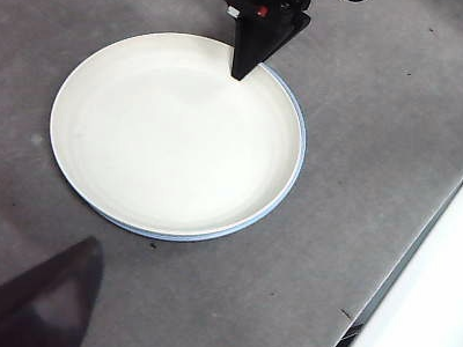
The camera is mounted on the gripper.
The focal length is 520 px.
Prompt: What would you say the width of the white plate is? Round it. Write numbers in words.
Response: Twenty-one centimetres.

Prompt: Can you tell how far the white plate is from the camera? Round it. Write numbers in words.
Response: Forty-six centimetres.

